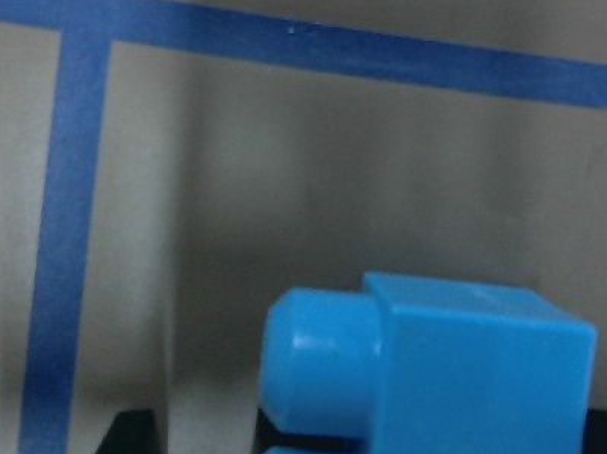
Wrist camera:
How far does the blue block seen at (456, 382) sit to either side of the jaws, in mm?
right 12
